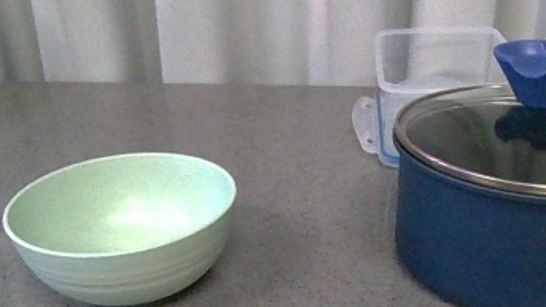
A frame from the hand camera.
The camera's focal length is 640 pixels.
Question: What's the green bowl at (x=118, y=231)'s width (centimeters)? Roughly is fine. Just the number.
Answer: 12

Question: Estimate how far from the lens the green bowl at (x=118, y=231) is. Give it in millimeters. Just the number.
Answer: 422

